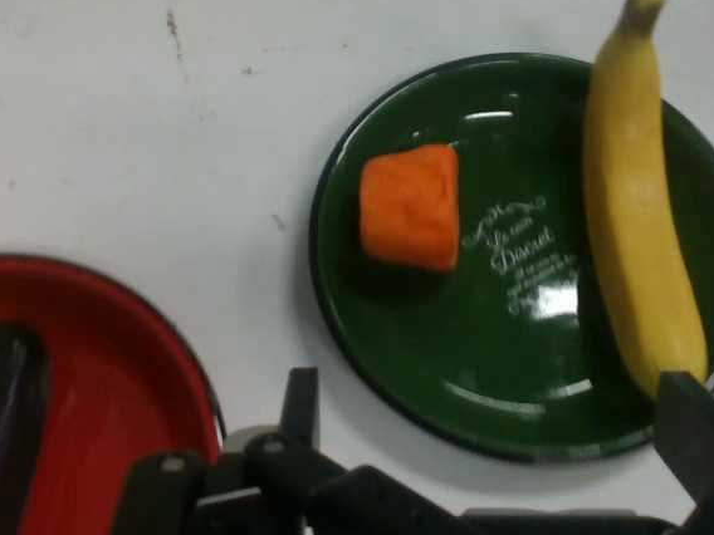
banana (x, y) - <641, 206>
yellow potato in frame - NO
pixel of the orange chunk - <411, 206>
